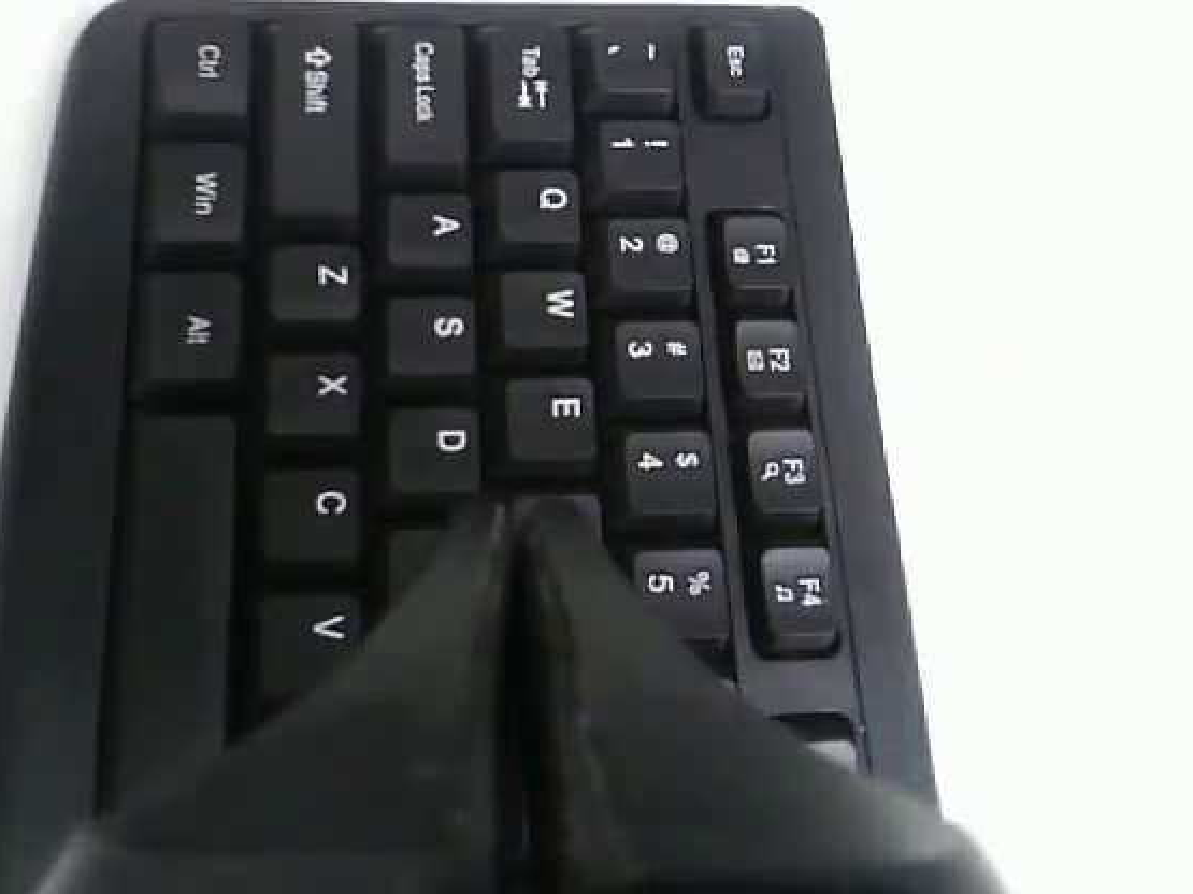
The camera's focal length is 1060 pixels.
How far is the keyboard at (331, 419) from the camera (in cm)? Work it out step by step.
Physical size ≈ 14.4 cm
Edge pixels: (3, 454), (869, 364)
Apparent size = √((869 - 3)² + (454 - 364)²) = 871 px
Distance from the camera = focal length × physical size / apparent size = 1060 × 14.4 / 871 = 17.5 cm
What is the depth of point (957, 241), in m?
0.214
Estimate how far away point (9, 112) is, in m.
0.198
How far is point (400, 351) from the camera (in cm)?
17.2
